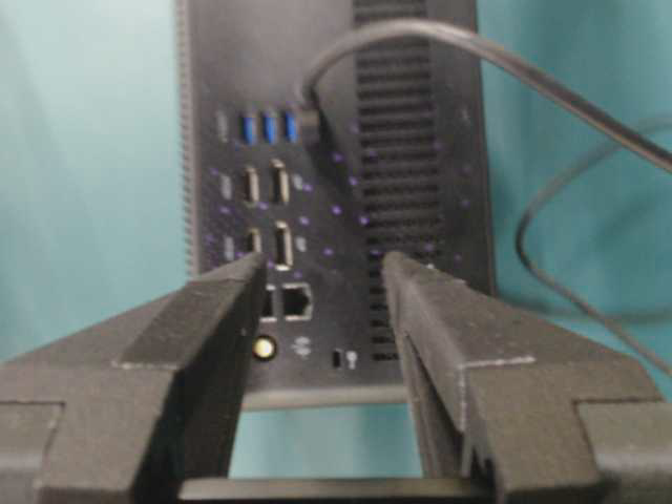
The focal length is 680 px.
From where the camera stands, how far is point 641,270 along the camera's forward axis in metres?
0.413

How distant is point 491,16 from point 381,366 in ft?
0.914

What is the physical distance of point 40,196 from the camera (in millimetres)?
454

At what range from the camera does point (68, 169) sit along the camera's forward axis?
449mm

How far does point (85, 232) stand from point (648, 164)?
14.11 inches

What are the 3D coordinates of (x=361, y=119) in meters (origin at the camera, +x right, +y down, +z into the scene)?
(0.011, -0.055, 0.261)

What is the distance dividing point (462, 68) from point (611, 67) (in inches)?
7.90

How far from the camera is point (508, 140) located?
43.6 cm

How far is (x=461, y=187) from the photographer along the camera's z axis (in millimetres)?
258

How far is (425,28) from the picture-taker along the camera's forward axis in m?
0.186

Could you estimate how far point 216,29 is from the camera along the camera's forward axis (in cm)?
26.3

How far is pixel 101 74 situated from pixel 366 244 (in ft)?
0.877

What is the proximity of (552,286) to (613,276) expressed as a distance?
0.036 metres

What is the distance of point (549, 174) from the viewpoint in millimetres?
424

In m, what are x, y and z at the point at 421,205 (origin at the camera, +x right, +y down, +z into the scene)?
(0.034, -0.022, 0.260)

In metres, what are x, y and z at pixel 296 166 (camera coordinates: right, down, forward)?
(-0.013, -0.036, 0.260)

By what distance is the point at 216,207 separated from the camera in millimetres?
260

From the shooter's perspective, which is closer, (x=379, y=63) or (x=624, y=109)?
(x=379, y=63)

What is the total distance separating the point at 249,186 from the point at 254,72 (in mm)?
44

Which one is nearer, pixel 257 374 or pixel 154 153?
pixel 257 374

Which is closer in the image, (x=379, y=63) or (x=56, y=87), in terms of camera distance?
(x=379, y=63)
